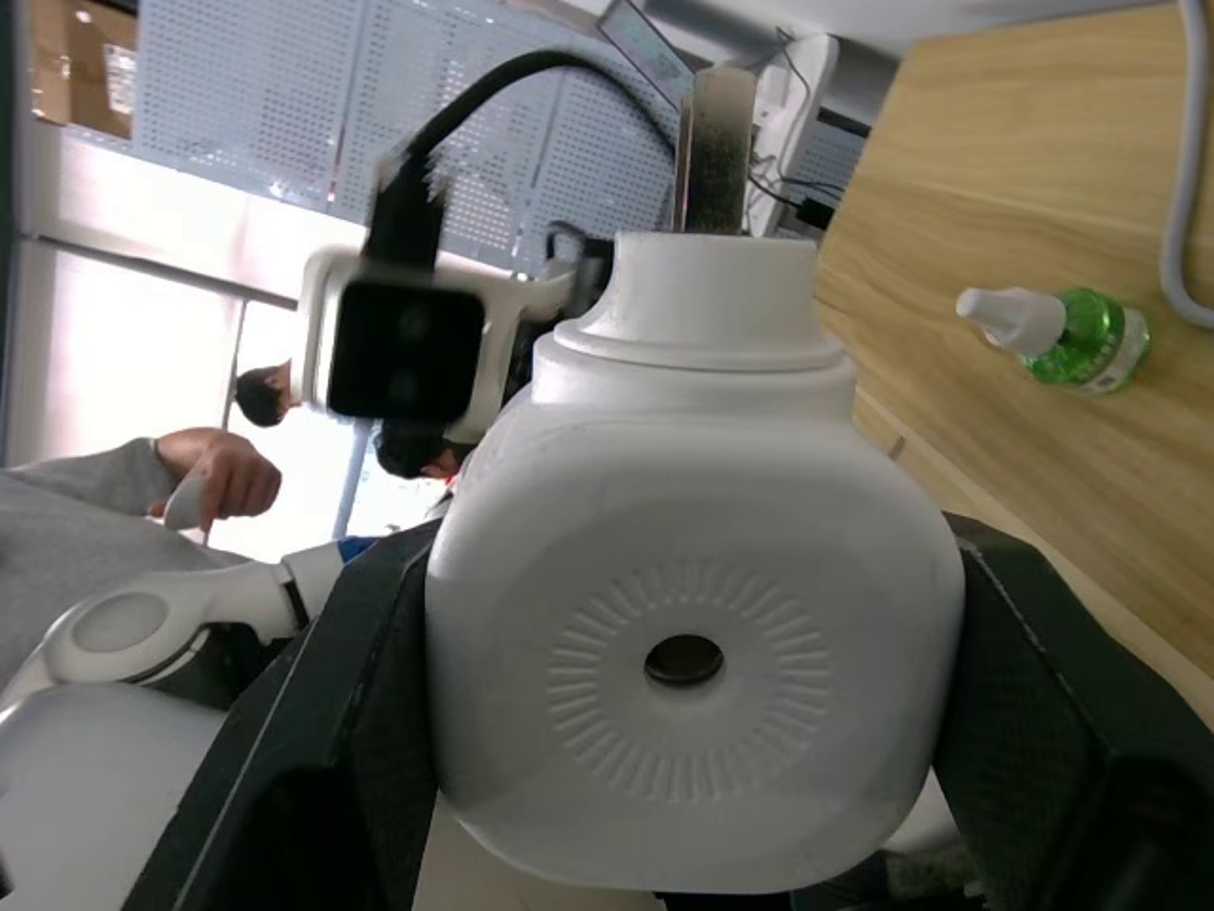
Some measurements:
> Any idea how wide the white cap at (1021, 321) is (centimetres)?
2.6 cm
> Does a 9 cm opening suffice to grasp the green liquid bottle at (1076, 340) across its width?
Yep
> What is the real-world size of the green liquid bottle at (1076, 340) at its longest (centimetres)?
8.6 cm
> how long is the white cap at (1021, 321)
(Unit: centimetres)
4.8 cm
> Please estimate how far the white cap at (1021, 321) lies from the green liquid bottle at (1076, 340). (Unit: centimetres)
2.7 cm
